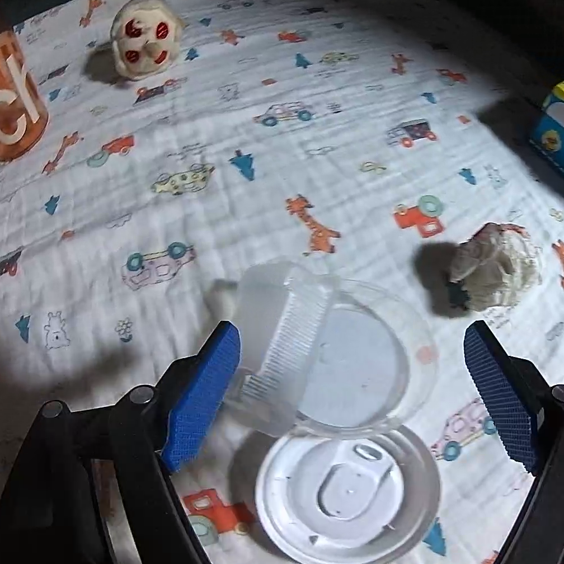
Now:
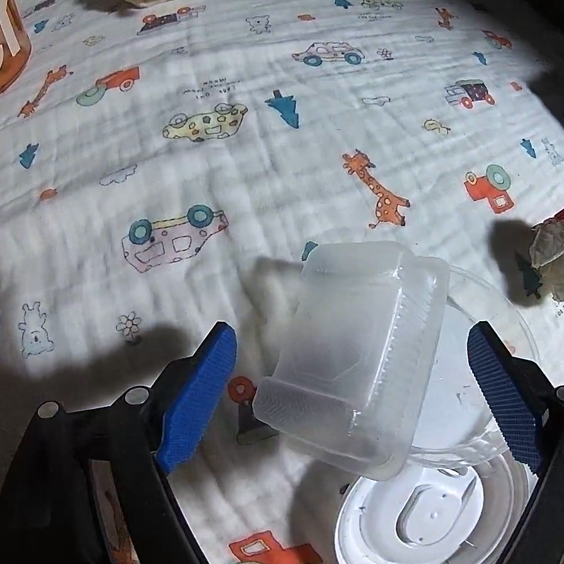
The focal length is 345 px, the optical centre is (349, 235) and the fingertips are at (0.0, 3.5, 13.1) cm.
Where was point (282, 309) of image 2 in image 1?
[231, 316]
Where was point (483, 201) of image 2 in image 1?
[412, 228]
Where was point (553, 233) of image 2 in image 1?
[468, 250]
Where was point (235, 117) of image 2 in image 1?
[205, 174]
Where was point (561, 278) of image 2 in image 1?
[478, 290]
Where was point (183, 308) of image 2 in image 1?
[162, 315]
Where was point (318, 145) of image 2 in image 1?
[267, 192]
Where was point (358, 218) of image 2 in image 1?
[295, 248]
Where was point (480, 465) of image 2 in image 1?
[393, 451]
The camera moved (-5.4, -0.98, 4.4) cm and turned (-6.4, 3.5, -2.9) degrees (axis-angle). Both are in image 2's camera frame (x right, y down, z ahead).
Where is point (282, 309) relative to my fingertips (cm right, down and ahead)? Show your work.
Same point in image 1: (231, 316)
Lens distortion: too large to triangulate
Depth by eye ≈ 14.9 cm
Right of the camera = (x - centre x) * depth / focal length = (282 - 349) * 14.9 / 345 = -2.9 cm
Down from the camera = (y - centre y) * depth / focal length = (309 - 235) * 14.9 / 345 = 3.2 cm
From the fingertips = (right, down, depth) - fingertips = (-2.9, 3.2, 14.9) - (0.0, 3.5, 13.1) = (-2.9, -0.3, 1.8) cm
Between the fingers? no
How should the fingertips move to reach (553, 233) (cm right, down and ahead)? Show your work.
Same point in image 1: (468, 250)
Lens distortion: too large to triangulate
Depth by eye ≈ 17.5 cm
Right of the camera ≈ 11.8 cm
Down from the camera ≈ -0.1 cm
From the fingertips = (right, down, depth) - fingertips = (11.8, -0.1, 17.5) - (0.0, 3.5, 13.1) = (11.8, -3.6, 4.4) cm
Between the fingers? no
